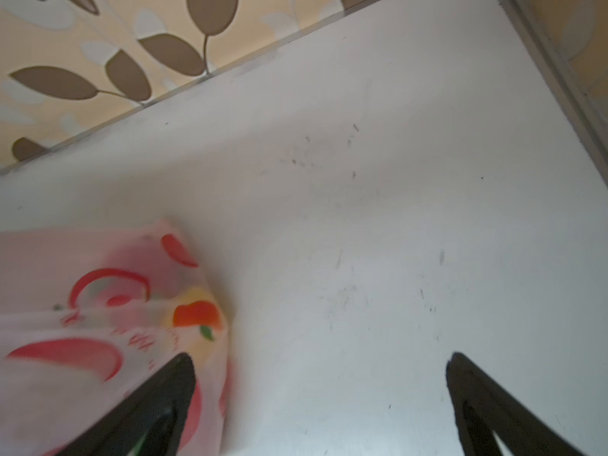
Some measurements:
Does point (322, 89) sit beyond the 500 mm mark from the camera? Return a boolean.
false

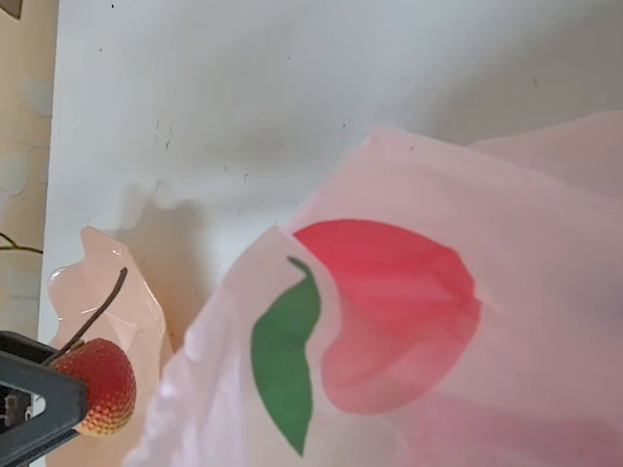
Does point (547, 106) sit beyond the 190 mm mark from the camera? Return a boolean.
true

